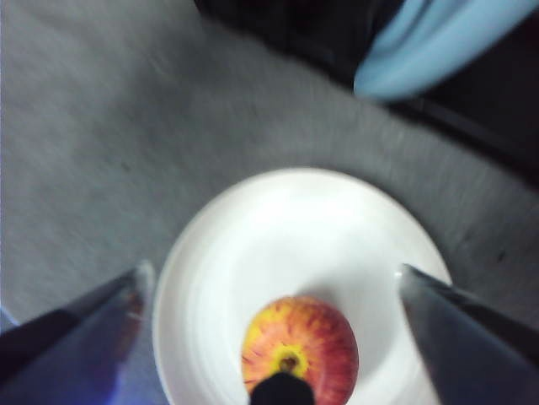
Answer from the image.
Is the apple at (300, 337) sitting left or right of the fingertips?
Right
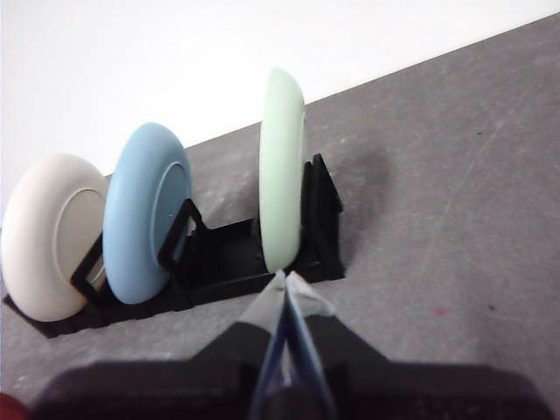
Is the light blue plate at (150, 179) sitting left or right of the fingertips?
Left
